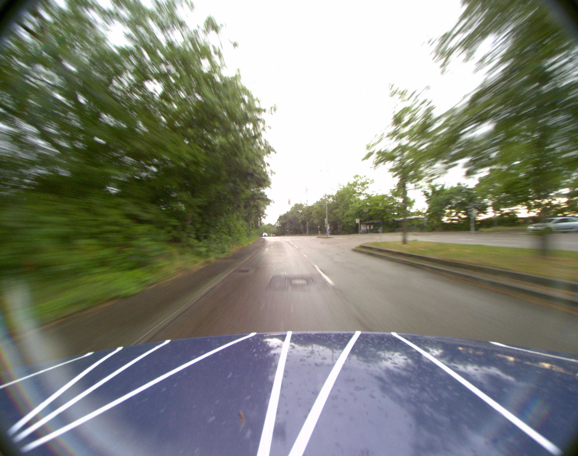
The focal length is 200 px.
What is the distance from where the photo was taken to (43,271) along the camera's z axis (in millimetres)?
3573

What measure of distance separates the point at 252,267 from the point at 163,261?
3.91 metres

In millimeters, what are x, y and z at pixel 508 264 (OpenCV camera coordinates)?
(6990, 1101, 6512)

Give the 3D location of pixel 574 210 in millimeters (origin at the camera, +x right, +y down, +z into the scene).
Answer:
(35575, -2423, 25342)

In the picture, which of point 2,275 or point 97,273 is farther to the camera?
point 97,273

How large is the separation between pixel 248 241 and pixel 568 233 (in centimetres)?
3094

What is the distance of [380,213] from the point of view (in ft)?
150

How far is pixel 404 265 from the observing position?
813cm

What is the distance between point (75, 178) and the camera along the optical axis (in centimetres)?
474

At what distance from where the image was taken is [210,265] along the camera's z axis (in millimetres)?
9199

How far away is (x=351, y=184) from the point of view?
50.8m

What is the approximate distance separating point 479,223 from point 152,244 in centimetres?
3959

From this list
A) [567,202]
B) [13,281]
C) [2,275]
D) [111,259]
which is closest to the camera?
[2,275]

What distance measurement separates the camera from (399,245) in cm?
1410

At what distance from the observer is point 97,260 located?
4.79 meters

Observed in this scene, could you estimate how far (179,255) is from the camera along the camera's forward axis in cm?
874

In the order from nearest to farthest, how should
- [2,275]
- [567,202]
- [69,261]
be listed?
[2,275]
[69,261]
[567,202]

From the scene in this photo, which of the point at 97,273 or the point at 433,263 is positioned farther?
the point at 433,263

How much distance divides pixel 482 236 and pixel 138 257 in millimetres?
31768

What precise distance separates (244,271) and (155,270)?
3334 mm

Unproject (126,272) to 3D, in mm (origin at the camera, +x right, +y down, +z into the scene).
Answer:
(-4225, 1083, 5228)

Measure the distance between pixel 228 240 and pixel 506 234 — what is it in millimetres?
30127

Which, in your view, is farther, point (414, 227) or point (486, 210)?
point (414, 227)
